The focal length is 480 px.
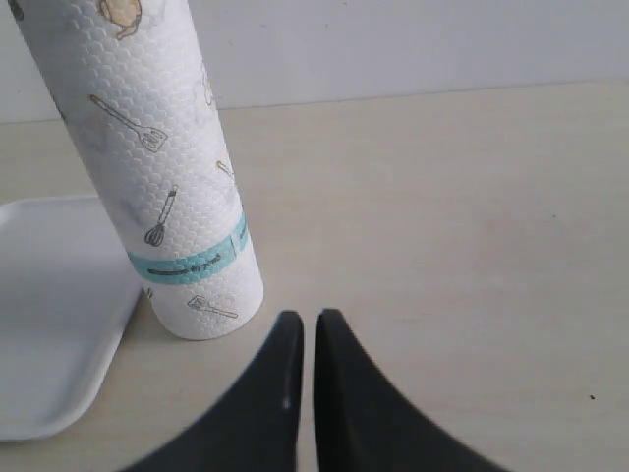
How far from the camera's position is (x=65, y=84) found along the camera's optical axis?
23.3 cm

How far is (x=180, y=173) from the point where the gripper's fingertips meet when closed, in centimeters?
17.4

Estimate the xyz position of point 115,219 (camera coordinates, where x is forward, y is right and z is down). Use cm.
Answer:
(29.0, -11.7, 0.2)

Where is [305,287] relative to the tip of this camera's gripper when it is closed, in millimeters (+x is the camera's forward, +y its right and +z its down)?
(258, -6, 24)

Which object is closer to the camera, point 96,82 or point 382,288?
point 96,82

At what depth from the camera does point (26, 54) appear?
644mm

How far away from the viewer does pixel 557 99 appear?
603 mm

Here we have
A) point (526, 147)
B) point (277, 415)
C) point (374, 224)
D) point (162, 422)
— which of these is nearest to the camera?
point (277, 415)

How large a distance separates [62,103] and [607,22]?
2.053ft

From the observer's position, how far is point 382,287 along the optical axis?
36.9cm

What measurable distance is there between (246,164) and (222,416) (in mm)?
488

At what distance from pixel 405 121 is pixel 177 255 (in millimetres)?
388

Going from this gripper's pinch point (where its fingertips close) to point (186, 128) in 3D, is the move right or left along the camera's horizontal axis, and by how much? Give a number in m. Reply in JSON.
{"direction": "left", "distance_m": 0.067}

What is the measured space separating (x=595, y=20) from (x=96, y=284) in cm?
63.0

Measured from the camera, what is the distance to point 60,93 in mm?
238

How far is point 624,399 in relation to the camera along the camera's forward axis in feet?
0.915

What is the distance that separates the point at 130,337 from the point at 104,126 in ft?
0.577

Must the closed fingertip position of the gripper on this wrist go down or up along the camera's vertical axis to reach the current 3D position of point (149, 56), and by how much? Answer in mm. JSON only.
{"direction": "up", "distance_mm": 107}

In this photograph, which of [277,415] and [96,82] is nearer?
[277,415]

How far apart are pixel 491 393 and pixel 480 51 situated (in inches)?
18.55

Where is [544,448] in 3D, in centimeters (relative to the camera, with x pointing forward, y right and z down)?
(26.1, 12.4, 12.4)

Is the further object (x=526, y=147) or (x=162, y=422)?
(x=526, y=147)

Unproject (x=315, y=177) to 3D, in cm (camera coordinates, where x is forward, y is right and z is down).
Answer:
(51.1, 0.3, -4.0)

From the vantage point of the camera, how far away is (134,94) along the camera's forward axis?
236mm

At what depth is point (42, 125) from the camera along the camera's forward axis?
70.2cm

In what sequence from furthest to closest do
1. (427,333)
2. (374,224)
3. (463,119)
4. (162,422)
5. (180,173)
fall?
1. (463,119)
2. (374,224)
3. (427,333)
4. (162,422)
5. (180,173)

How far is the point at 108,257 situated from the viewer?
43.0cm
